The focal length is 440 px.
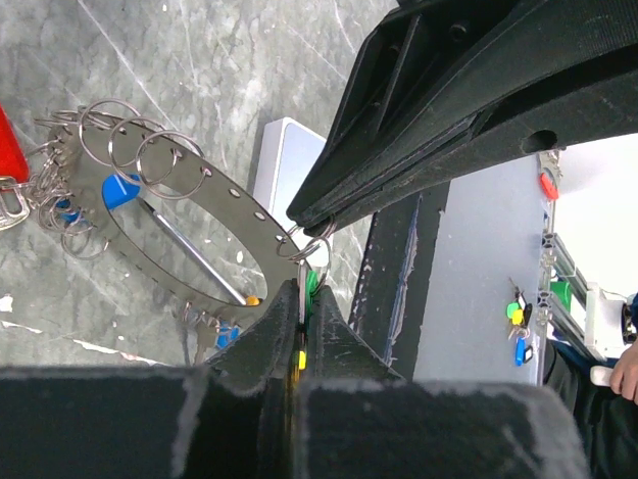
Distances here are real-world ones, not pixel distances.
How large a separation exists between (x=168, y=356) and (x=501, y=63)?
0.810ft

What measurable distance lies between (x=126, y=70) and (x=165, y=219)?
0.09 m

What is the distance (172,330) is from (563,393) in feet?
3.32

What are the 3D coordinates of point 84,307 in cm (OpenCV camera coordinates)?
(-12.9, 3.7, 24.3)

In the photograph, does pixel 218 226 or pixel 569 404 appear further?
pixel 569 404

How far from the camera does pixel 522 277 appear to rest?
747 mm

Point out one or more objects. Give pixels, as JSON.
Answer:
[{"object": "small split ring", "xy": [312, 248]}, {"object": "keyring", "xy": [230, 201]}]

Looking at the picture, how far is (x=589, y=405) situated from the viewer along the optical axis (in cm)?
100.2

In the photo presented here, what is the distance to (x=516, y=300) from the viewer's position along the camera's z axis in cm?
71.2

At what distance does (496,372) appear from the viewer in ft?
2.10

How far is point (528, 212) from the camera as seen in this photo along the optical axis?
78.5 cm

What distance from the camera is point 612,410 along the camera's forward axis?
98.1 cm

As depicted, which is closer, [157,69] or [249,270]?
[157,69]

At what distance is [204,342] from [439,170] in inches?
8.39

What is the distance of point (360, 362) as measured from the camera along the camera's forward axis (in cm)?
8.2

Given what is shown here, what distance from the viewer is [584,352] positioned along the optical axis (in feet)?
3.31

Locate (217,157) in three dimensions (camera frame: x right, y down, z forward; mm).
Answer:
(-71, -57, 312)

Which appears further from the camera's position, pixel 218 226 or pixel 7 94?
pixel 218 226
